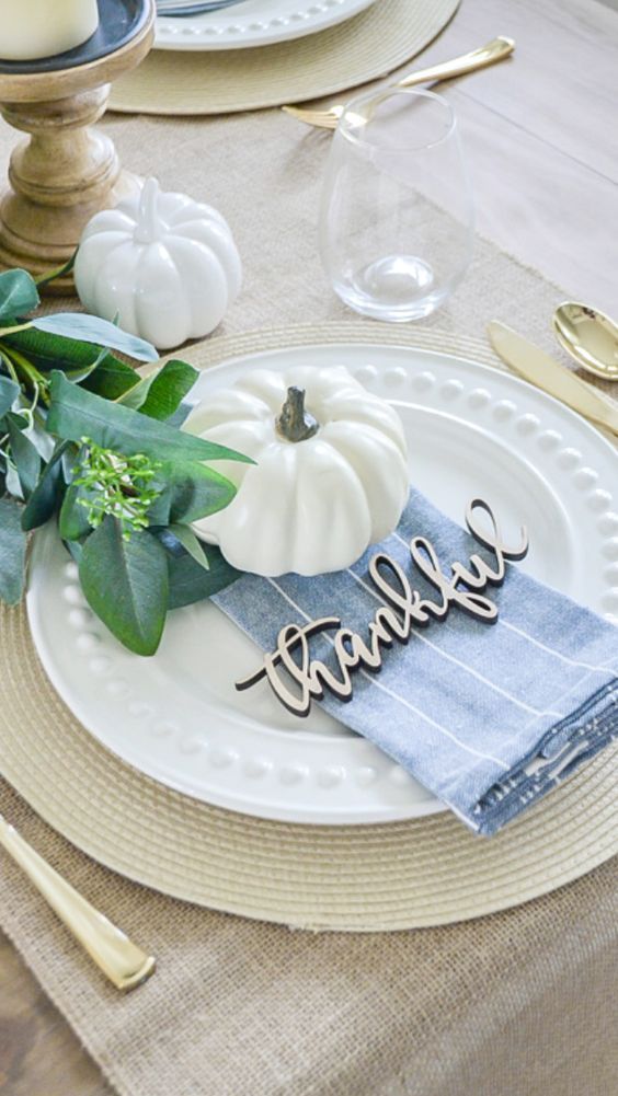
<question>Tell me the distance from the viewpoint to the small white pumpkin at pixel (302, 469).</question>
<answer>34.6 inches</answer>
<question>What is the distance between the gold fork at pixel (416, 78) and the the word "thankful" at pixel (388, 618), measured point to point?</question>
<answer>20.8 inches</answer>
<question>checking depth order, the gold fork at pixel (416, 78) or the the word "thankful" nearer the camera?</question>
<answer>the the word "thankful"</answer>
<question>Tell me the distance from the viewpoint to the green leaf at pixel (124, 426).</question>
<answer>34.6 inches</answer>
